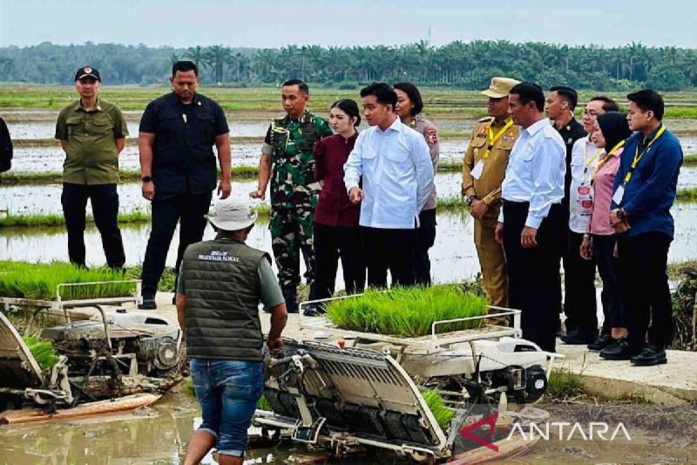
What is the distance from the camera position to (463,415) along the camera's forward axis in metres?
10.1

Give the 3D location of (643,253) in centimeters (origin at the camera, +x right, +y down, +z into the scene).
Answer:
(178, 12, 1239)

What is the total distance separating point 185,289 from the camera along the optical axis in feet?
31.3

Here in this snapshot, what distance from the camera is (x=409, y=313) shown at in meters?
11.1

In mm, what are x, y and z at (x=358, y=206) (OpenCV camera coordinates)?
(71, -194, 15093)

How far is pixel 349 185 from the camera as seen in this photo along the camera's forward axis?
45.9 ft

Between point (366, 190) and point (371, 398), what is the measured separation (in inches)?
163

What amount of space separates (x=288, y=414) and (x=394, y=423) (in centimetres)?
109

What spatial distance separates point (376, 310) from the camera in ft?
37.0

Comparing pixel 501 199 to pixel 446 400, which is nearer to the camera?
pixel 446 400

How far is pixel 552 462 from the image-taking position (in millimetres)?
10434

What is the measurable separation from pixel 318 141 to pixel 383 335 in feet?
16.0

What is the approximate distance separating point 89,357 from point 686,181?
27.8 m

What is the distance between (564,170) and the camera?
1293 cm

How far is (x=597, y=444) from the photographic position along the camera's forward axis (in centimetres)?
1095

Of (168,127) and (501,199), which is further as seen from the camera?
(168,127)

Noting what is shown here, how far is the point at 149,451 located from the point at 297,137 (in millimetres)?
5431

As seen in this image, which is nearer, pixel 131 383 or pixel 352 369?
pixel 352 369

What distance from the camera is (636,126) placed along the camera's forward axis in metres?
12.4

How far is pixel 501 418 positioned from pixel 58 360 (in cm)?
283

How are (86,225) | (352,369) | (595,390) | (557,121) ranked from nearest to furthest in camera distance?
1. (352,369)
2. (595,390)
3. (557,121)
4. (86,225)

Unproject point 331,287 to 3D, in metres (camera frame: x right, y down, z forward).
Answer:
(-0.13, 0.42, 15.81)

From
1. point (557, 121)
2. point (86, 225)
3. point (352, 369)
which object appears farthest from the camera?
point (86, 225)
